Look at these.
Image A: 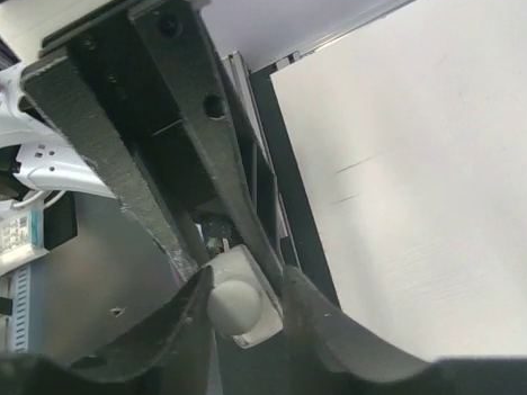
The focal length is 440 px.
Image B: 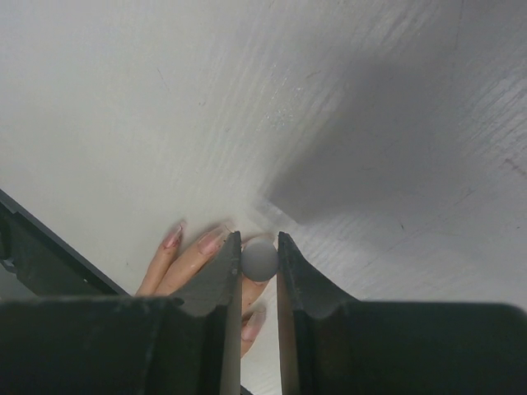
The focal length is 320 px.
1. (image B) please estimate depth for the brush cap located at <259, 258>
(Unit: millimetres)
127 mm
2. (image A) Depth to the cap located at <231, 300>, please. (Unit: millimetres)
150 mm
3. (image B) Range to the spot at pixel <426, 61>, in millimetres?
98 mm
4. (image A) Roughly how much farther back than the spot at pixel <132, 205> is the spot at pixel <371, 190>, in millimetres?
376 mm
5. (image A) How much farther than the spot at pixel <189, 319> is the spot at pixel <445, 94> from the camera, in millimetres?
444 mm
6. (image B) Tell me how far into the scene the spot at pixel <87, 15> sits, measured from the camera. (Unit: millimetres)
147 mm
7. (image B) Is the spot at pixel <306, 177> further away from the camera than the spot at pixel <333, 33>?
yes
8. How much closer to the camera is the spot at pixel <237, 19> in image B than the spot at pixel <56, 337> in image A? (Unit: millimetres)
534 mm
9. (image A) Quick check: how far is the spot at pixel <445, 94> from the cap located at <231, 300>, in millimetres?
498 mm
